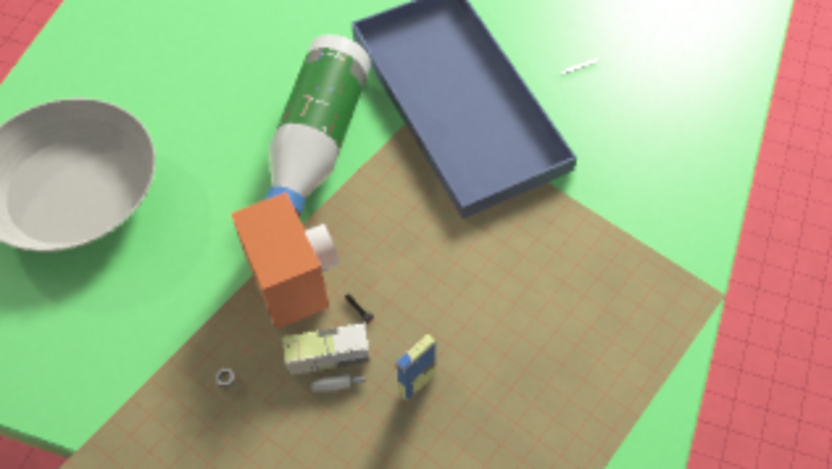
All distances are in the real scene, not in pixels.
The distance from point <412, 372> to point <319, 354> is 74 millimetres.
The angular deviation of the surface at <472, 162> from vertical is 90°.
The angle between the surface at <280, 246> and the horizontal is 0°.
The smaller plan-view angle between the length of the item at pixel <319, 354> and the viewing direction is 83°.
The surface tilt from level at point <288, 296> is 90°.
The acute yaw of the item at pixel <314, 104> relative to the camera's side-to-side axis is 76°.
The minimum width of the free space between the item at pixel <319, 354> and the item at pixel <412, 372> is 35 millimetres.
